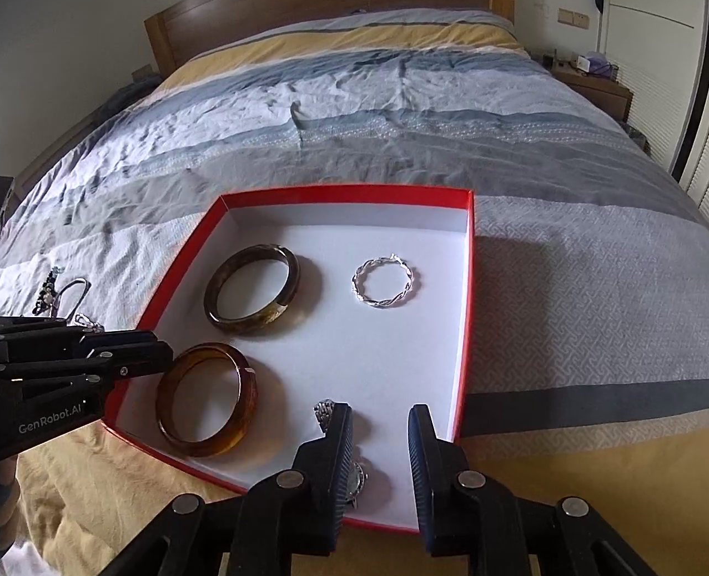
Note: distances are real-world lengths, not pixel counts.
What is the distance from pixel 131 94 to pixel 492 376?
7.187 ft

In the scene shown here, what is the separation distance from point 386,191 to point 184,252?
156 mm

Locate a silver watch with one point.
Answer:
(325, 409)

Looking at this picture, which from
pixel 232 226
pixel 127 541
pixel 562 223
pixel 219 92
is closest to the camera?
pixel 127 541

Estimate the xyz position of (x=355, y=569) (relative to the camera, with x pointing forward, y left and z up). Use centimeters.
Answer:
(11.6, 0.2, -12.5)

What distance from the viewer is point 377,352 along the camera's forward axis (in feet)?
0.640

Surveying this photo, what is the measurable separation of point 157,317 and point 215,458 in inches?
4.24

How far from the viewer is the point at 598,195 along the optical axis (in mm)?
266

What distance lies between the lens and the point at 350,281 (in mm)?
232

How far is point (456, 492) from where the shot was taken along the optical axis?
6.5 centimetres

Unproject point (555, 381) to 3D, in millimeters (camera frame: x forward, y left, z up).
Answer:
(158, -109, -49)

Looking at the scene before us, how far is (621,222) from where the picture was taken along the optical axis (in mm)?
235

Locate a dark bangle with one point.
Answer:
(253, 295)

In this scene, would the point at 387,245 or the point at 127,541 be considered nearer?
the point at 127,541

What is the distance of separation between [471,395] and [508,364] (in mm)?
29

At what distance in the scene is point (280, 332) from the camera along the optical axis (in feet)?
0.711

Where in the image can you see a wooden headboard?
[316, 9]

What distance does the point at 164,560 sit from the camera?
0.140ft

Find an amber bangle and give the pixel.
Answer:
(205, 399)

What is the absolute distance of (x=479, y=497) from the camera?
6.1 cm

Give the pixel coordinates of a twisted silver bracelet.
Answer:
(385, 281)

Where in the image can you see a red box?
(463,310)

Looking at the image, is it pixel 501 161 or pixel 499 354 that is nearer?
pixel 499 354
